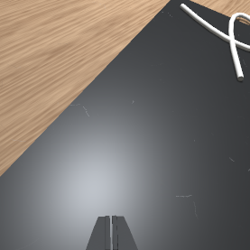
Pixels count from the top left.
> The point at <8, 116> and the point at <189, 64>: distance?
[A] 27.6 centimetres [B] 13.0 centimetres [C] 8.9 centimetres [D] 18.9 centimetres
D
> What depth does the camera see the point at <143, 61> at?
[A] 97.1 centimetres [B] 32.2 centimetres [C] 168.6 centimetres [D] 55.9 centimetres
B
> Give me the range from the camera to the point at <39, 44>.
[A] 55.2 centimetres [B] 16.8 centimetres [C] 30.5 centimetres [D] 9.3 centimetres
C
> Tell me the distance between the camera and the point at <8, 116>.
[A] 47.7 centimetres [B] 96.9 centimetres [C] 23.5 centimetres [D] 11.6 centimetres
C
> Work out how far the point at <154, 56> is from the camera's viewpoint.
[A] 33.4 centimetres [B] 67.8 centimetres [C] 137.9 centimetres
A
